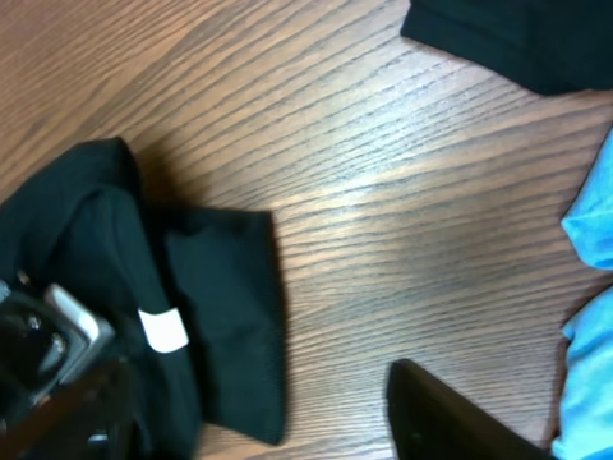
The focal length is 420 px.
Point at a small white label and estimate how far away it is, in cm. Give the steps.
Location: (164, 326)
Endpoints: (145, 334), (182, 322)
Apparent span = sqrt((182 - 145)**2 + (334 - 322)**2) = 39 px
True span ~ 2.3 cm
Distance from the camera = focal length * true span / apparent span = 420 * 2.3 / 39 = 24.8 cm
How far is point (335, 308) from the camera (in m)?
0.258
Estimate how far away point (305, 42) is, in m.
0.235
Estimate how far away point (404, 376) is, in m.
0.086
